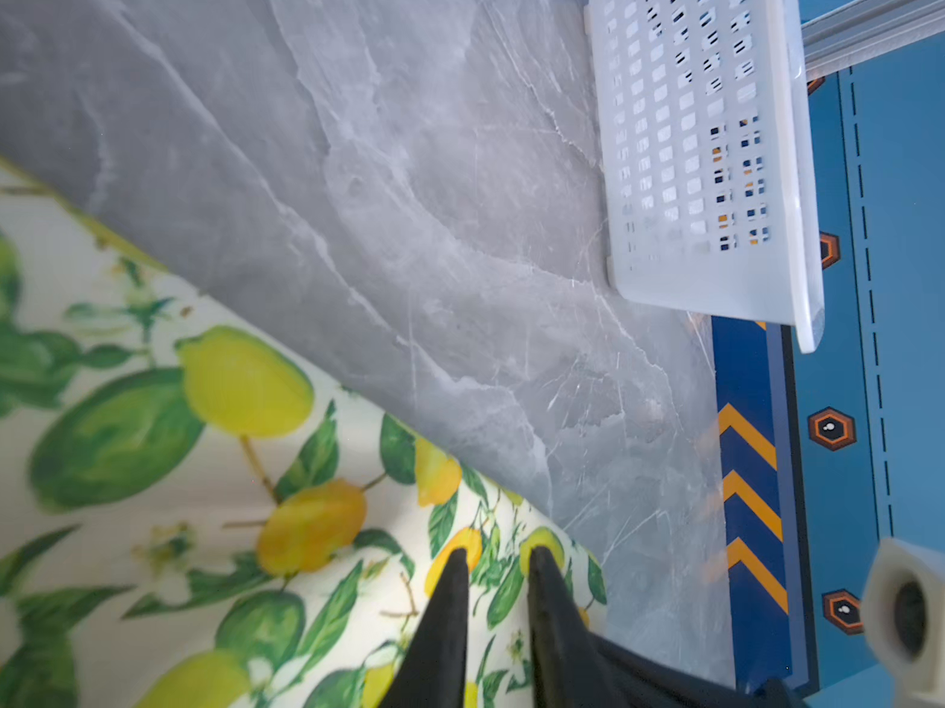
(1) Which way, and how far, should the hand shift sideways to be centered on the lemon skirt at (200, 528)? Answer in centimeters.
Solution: 5.5 centimeters left, more or less.
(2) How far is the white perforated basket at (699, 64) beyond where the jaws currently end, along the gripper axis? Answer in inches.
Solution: 7.1 inches ahead.
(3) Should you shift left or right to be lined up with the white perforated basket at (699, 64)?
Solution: Looks like right.
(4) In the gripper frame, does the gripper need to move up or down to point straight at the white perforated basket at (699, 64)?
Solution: You'd move up.
